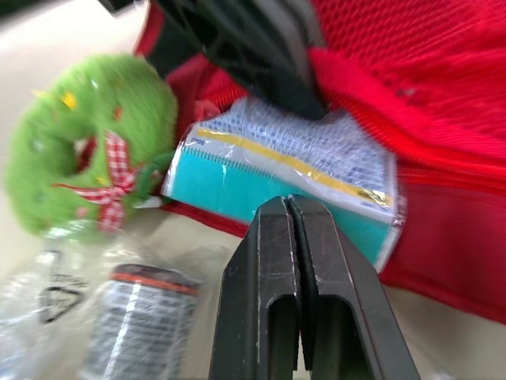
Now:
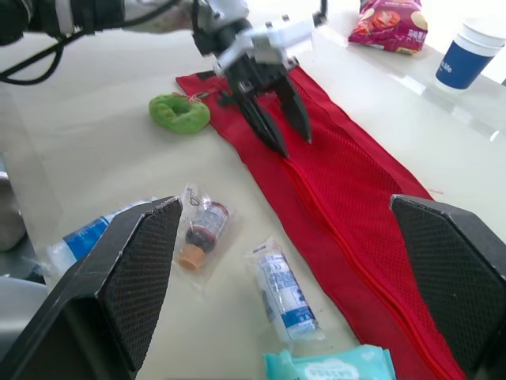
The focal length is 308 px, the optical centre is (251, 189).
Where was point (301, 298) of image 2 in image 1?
out of view
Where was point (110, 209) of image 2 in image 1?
out of view
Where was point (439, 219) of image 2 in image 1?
on the gripper
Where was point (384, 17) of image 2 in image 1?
out of view
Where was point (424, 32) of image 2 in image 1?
out of view
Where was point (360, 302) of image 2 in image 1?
out of view
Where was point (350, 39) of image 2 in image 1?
out of view
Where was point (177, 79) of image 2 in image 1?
out of view
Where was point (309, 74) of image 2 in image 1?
out of view
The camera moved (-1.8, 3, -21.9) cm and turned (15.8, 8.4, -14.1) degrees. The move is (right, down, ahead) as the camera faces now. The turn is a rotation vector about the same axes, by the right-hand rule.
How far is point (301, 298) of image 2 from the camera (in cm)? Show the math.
In image 1: out of view, so can't triangulate
Depth ≈ 25.0 cm
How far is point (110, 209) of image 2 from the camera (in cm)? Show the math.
In image 1: out of view, so can't triangulate
Depth ≈ 30.1 cm
